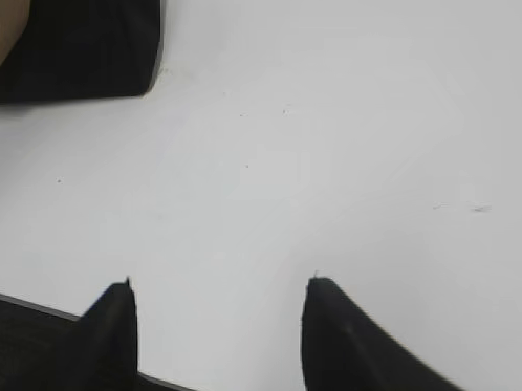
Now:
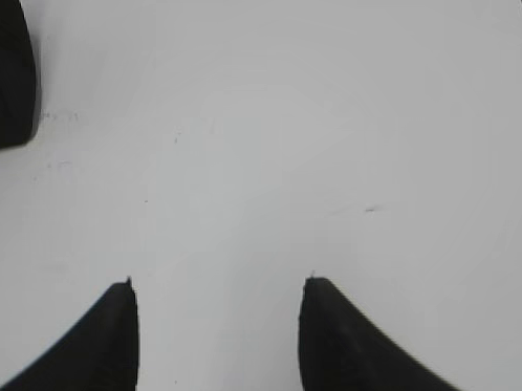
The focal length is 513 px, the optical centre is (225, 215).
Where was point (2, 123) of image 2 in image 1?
[126, 73]
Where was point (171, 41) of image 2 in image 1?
[293, 11]
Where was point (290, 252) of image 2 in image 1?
[383, 237]
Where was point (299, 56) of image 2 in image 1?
[423, 40]
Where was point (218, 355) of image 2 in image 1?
[296, 323]
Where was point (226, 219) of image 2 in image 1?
[323, 195]
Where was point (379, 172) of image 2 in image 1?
[491, 171]
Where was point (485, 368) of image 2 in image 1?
out of view
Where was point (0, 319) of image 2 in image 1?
[102, 252]
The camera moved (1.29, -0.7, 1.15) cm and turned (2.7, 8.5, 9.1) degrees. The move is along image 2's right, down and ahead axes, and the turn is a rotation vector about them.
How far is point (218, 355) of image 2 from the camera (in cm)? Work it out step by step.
Same point in image 1: (296, 323)
Lens distortion: small
Corrected for the turn = (296, 323) rotated by (-2.7, -8.5, -9.1) degrees = (238, 340)
Disparity in x = 238 - 218 = 20 px
Pixels from centre = 238 - 225 = 13 px
Depth = (focal length × move right - pixels from centre × move ahead) / disparity = (513 × 1.29 - 13 × 1.15) / 20 = (661.77 - 14.95) / 20 = 646.82 / 20 = 32.3 cm
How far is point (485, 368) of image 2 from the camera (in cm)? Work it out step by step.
Same point in image 1: out of view, so can't triangulate
Depth by eye ≈ 32.3 cm
